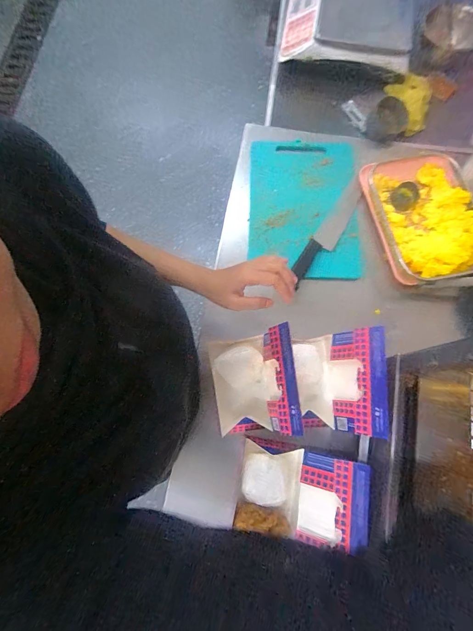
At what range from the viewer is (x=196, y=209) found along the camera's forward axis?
1.628 meters

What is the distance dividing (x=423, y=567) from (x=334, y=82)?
102.5 cm

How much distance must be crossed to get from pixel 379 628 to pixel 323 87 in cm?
108.6

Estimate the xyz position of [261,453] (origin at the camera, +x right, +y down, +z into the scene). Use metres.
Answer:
(0.046, 0.253, 0.568)

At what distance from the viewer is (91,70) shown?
5.814 ft

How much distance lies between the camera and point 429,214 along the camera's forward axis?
2.308 feet

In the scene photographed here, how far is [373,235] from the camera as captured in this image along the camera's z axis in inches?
27.90

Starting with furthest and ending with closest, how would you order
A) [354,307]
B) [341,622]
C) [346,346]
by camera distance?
[354,307] → [346,346] → [341,622]

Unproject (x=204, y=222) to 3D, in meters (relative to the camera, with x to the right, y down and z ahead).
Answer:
(-0.165, -0.483, 1.607)

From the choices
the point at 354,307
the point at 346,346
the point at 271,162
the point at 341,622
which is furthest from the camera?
the point at 271,162

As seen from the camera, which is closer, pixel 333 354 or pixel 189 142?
pixel 333 354

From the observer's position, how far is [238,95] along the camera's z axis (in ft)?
5.946

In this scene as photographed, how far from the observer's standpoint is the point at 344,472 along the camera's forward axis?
19.45 inches

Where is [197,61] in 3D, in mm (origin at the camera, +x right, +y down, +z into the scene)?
(-239, -1547, 1891)

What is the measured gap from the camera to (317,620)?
379 millimetres

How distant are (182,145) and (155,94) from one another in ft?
1.458

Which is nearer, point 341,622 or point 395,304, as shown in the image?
point 341,622

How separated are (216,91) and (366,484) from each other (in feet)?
6.884

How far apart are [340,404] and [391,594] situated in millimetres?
246

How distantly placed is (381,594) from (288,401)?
25.4 centimetres

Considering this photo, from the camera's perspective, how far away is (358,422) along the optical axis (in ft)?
1.634

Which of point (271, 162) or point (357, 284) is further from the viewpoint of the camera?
point (271, 162)

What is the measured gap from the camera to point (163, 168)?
1.678 m
